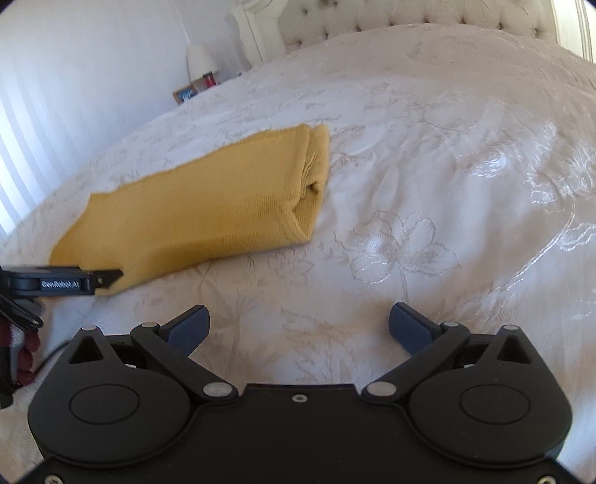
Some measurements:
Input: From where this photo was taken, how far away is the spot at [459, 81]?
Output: approx. 368mm
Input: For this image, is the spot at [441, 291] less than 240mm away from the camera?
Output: yes
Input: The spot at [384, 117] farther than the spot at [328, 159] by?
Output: approx. 57mm
